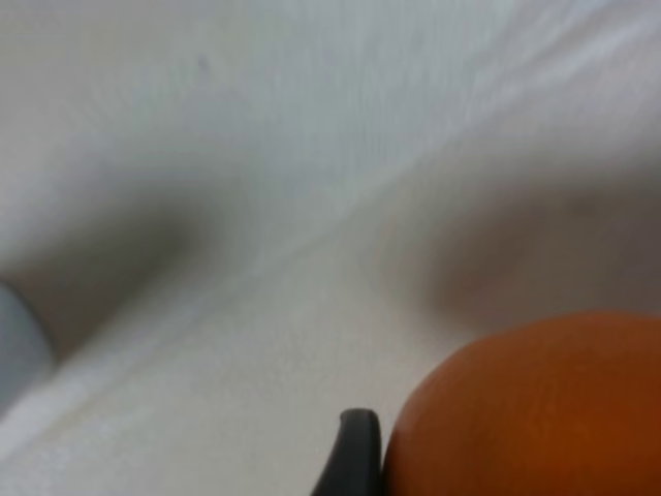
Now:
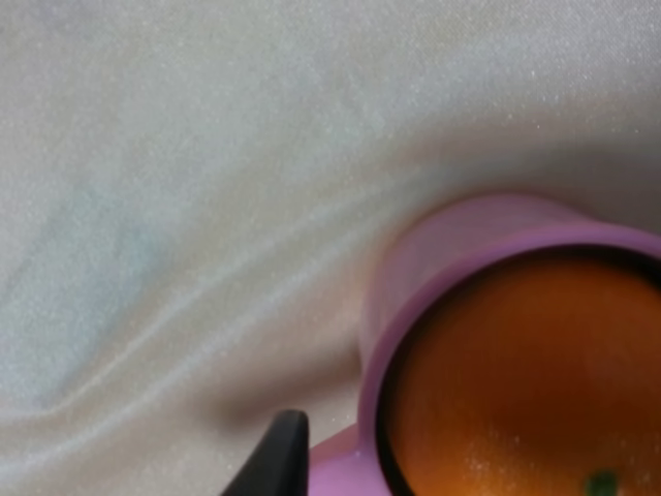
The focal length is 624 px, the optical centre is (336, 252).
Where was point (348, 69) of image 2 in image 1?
out of view
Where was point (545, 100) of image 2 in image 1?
out of view
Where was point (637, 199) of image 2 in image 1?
out of view
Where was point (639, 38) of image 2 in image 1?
out of view
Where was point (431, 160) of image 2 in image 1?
out of view
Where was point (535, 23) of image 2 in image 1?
out of view
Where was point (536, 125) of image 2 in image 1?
out of view
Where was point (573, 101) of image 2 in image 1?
out of view
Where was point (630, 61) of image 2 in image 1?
out of view
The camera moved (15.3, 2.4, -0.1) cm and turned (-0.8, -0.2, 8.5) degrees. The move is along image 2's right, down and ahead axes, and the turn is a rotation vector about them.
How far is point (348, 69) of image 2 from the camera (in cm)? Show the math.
Match in image 1: out of view, so can't triangulate
Depth by eye ≈ 17.8 cm
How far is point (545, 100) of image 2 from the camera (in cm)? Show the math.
Match in image 1: out of view, so can't triangulate
Depth by eye ≈ 18.1 cm
